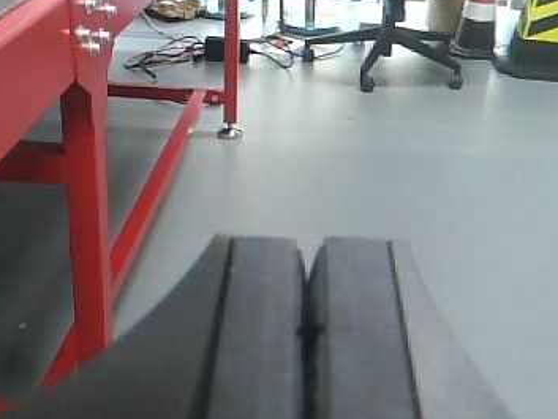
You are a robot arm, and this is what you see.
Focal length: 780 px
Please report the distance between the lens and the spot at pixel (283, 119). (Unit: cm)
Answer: Estimated at 258.2 cm.
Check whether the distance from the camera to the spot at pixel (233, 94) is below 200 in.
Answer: Yes
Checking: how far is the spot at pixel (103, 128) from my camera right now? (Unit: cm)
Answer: It's 93.0 cm away.
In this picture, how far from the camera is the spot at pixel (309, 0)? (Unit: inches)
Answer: About 135.8 in from the camera.
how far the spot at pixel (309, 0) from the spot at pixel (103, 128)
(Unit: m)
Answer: Somewhere around 2.680 m.
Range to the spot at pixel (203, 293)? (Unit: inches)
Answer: 4.3 in, roughly.
